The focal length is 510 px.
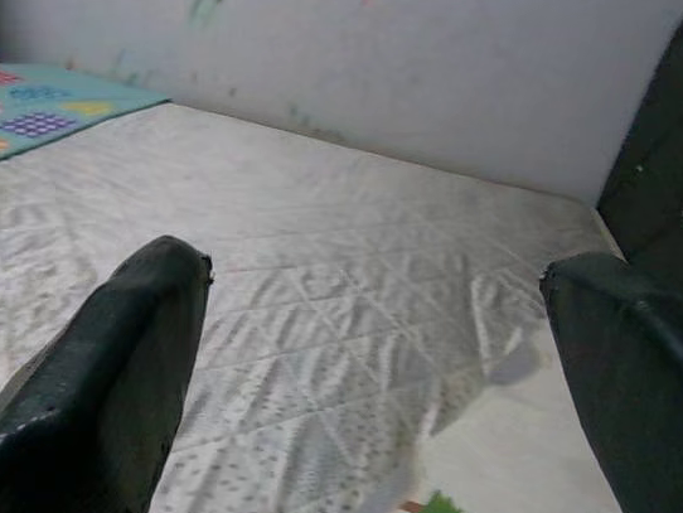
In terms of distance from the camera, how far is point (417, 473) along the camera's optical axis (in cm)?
41.0

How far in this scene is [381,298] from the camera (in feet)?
2.555

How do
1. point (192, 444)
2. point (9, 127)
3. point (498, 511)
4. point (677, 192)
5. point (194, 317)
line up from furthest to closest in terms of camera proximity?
point (9, 127), point (677, 192), point (192, 444), point (498, 511), point (194, 317)

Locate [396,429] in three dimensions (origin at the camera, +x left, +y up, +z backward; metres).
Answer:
(-0.060, -0.190, -0.572)

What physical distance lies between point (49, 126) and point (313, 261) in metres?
0.702

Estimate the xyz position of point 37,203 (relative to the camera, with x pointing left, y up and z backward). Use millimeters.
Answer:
(502, 87, -841)

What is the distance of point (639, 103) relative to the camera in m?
1.117

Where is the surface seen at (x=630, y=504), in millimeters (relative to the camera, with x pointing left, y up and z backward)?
(-42, -36, -77)

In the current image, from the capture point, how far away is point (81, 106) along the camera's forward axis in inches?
48.00

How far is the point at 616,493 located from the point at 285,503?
0.448 m

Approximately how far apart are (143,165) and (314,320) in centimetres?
55.0

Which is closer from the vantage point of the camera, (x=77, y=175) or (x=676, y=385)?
(x=676, y=385)

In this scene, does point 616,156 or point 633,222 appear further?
point 616,156

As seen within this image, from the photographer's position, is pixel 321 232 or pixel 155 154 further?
pixel 155 154

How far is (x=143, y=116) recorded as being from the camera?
1248mm

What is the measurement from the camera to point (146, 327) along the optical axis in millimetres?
68

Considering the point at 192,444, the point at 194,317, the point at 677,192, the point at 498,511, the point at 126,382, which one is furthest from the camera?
the point at 677,192

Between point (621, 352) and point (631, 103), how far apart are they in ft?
4.106

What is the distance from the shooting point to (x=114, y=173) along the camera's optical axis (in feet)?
3.201

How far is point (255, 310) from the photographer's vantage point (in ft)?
2.301

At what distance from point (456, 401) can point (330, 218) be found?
44.9cm

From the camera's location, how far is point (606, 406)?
81 millimetres

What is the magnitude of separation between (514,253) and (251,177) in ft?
1.791
